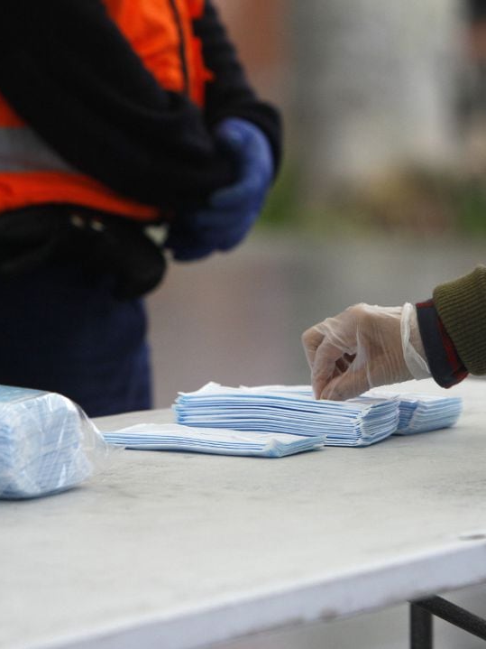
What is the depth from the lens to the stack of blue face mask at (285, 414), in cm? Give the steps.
Edges: (177, 397), (398, 427)
Actual size across the view: about 17.5 cm
Size in pixels = sqrt((398 - 177)^2 + (427 - 397)^2) = 223 px
Focal length: about 4490 px
Distance from the camera = focal length * actual size / size in pixels = 4490 * 17.5 / 223 = 352.4 cm
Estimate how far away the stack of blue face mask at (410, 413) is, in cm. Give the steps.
Edges: (366, 396), (463, 405)
Actual size across the view: about 7.7 cm
Size in pixels = sqrt((463 - 366)^2 + (405 - 396)^2) = 97 px
Distance from the camera = focal length * actual size / size in pixels = 4490 * 7.7 / 97 = 356.4 cm
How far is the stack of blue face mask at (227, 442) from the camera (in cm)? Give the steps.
Edges: (102, 434), (321, 448)
Actual size across the view: about 17.1 cm
Size in pixels = sqrt((321 - 102)^2 + (448 - 434)^2) = 219 px
Distance from the camera = focal length * actual size / size in pixels = 4490 * 17.1 / 219 = 350.6 cm
